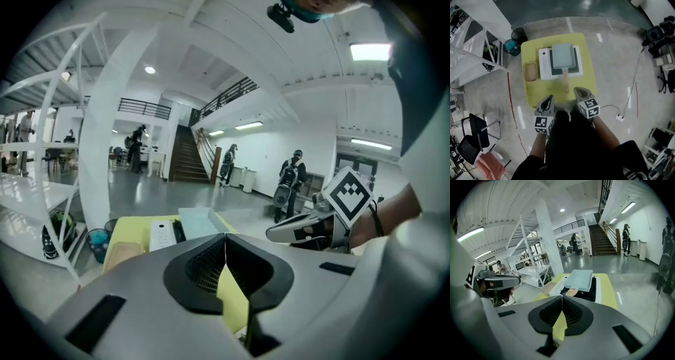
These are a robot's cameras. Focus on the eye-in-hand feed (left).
> need distance the pan at (x=198, y=224) to the point at (x=154, y=209)
Report lengths in feet. No need to be exact.
4 ft.
> Which has the larger distance to the camera, the pan at (x=198, y=224) or the point at (x=164, y=247)?
The pan at (x=198, y=224).
> What depth would a depth sensor at the camera report for the point at (x=152, y=121) (feet)? No need to be exact.
15 ft.
> Quick one: the point at (x=314, y=157) or the point at (x=266, y=148), which is farther out from the camera?
The point at (x=266, y=148).
> Estimate the distance from the camera to the point at (x=305, y=115). Report lengths in feet. No need to be exact.
7 ft.
> Which sits in front relative to the camera, the point at (x=154, y=209) or the point at (x=219, y=154)?
The point at (x=154, y=209).
